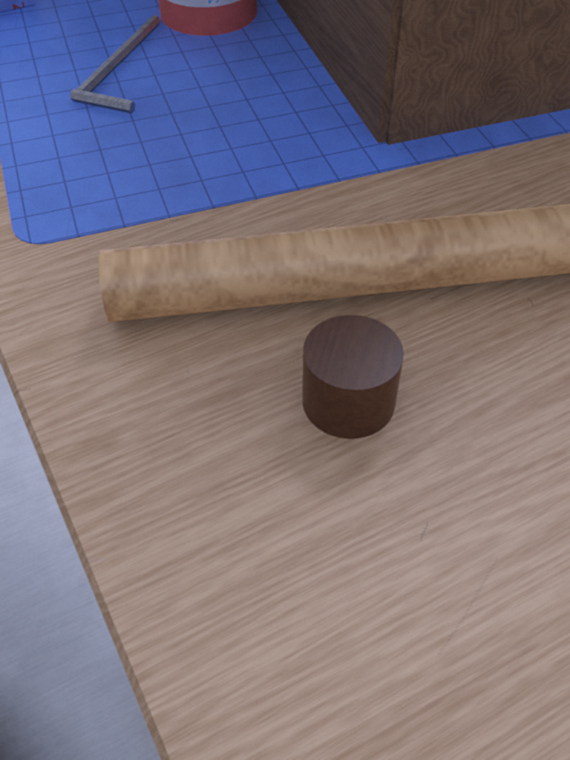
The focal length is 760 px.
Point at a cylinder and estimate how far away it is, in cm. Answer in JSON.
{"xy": [351, 375], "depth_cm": 22.3}
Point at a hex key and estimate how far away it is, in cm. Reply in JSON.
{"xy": [107, 67], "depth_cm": 37.7}
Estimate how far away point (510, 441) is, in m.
0.24
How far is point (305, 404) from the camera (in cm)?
24.1
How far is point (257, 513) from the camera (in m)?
0.22
